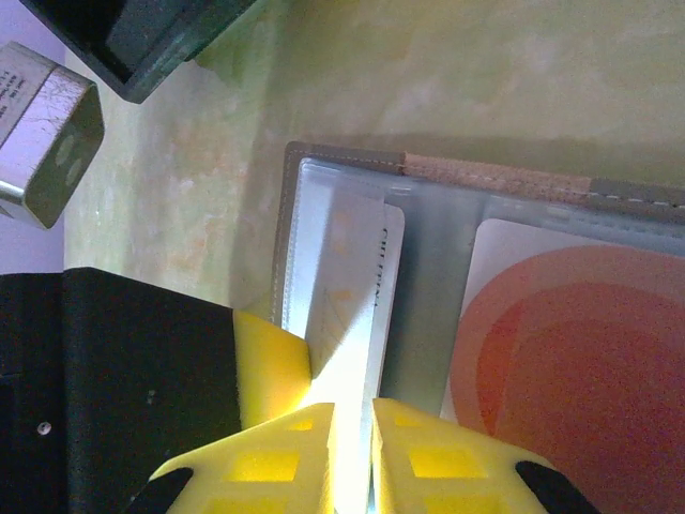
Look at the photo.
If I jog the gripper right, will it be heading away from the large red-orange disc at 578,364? No.
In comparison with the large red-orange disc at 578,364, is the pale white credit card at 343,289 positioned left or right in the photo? Left.
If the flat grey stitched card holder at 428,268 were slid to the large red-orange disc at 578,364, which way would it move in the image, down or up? Down.
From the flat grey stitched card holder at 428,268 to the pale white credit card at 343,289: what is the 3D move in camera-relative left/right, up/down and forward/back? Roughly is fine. 2 cm left / 1 cm down / 2 cm forward.
